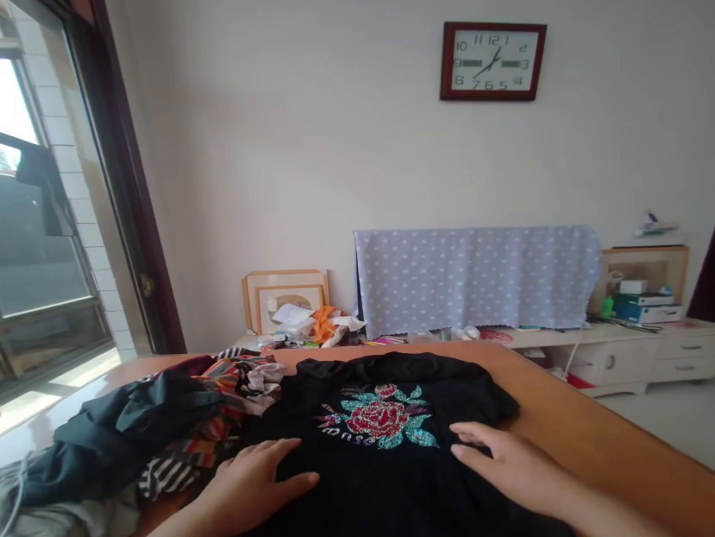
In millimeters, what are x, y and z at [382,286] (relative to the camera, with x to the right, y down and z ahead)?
(125, 130, 1423)

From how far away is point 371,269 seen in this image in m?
1.389

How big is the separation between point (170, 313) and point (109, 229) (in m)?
0.605

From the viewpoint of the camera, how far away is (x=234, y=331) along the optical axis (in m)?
1.640

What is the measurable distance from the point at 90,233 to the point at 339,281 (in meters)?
1.226

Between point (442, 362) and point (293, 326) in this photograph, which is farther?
point (293, 326)

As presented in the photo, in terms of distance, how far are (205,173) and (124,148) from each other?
30.7 cm

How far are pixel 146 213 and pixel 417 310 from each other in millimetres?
1452

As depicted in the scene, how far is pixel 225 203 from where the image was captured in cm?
142.3

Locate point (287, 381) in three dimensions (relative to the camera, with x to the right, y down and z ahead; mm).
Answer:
(-176, 376, 652)

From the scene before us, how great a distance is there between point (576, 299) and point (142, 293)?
2.346m

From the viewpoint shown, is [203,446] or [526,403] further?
[526,403]

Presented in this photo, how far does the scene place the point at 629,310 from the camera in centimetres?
180.3

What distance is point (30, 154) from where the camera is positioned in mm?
1724

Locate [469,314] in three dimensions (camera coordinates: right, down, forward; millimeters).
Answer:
(627, 353, 1558)

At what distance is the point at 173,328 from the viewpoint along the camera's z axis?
57.77 inches

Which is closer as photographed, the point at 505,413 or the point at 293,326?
the point at 505,413

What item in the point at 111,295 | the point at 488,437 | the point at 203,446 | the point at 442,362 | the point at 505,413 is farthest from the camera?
the point at 111,295

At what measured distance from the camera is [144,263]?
1242 millimetres

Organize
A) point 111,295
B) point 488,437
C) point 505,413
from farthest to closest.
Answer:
point 111,295 → point 505,413 → point 488,437

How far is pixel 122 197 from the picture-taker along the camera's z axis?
3.819 ft

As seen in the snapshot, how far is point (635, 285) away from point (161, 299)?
285.2 cm

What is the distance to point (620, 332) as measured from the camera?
1592 mm
